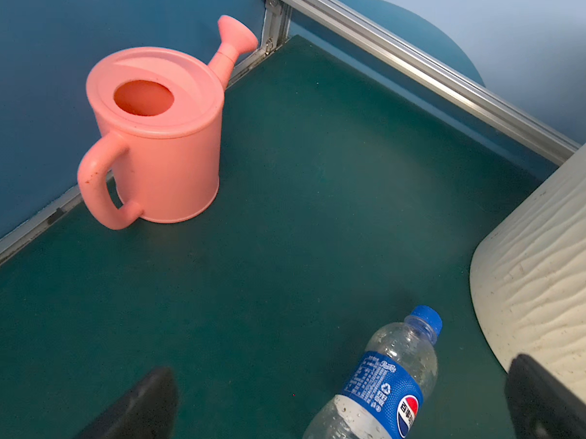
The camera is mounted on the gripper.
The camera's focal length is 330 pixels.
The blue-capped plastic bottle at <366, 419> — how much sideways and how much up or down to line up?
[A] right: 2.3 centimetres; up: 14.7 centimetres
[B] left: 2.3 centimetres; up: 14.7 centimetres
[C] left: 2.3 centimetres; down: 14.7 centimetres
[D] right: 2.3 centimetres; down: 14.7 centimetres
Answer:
D
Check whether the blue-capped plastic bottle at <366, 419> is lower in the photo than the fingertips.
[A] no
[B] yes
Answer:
B
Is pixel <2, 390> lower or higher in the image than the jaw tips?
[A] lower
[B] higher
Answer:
A
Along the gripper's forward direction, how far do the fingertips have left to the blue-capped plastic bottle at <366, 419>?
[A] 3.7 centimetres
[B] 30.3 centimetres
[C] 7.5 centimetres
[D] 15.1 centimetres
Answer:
C
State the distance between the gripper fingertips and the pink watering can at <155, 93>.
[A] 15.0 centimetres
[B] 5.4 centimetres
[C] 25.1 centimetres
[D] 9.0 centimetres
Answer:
C
